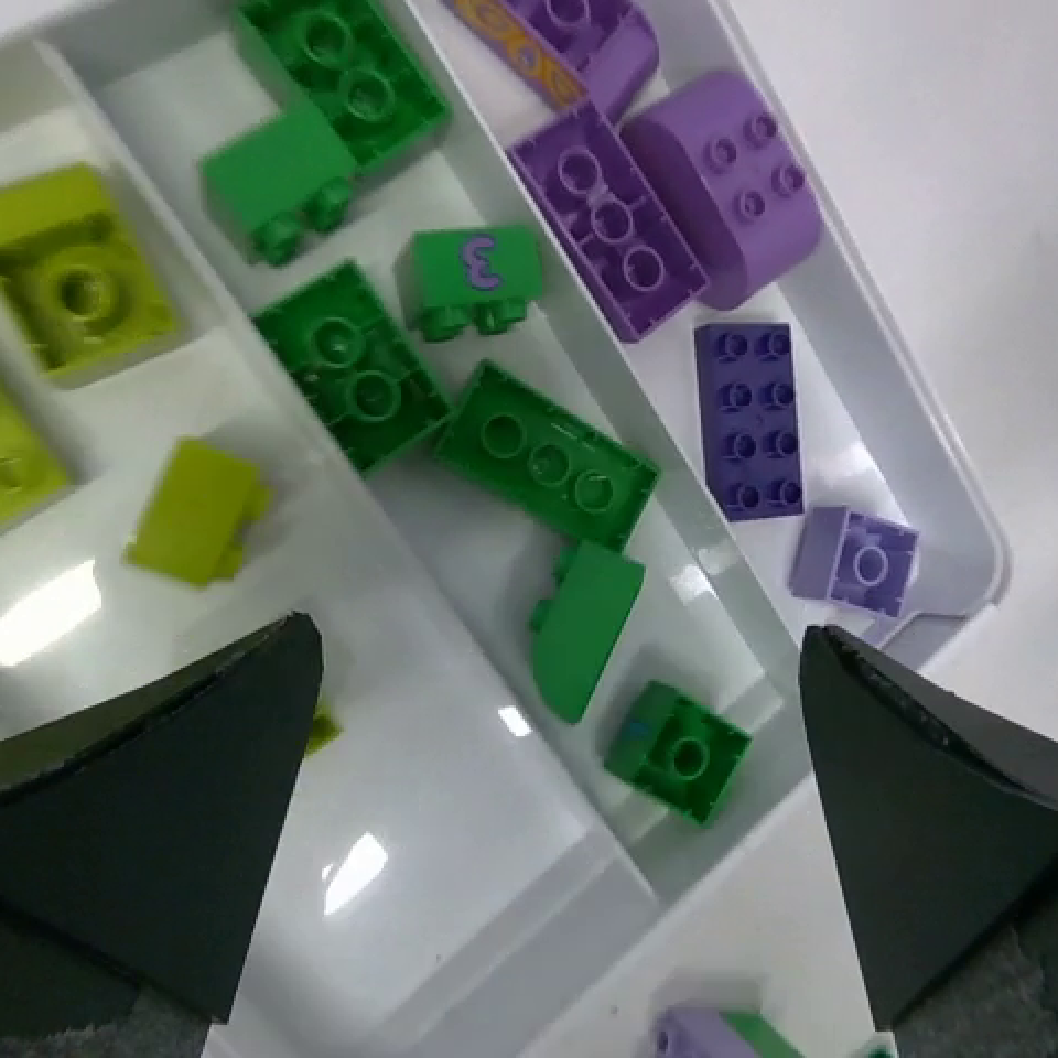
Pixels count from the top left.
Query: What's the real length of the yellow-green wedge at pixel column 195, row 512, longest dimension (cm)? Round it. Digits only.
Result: 3
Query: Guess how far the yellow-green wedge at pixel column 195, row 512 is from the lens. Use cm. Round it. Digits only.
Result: 20
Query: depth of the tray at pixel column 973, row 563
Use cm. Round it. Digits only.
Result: 30
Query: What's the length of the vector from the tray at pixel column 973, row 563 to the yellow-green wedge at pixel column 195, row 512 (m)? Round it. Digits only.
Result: 0.24
